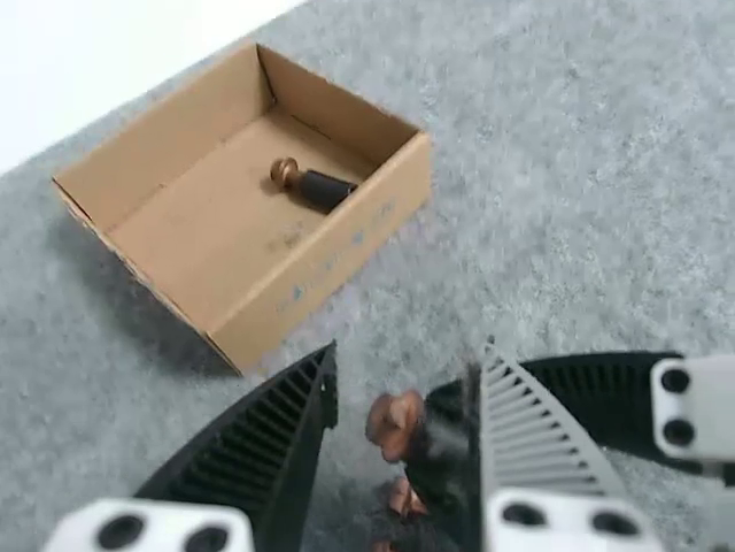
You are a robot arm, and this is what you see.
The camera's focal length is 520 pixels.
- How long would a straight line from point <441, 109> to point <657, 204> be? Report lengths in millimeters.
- Straight line: 142 millimeters.
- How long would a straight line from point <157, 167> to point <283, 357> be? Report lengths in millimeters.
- Straight line: 156 millimeters.
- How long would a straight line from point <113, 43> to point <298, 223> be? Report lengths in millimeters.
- Straight line: 198 millimeters.
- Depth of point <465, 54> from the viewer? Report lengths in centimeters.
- Maybe 37 centimeters.
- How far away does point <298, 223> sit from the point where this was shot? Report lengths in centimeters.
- Roughly 31 centimeters from the viewpoint.
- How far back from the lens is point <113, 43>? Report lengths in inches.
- Estimated at 14 inches.
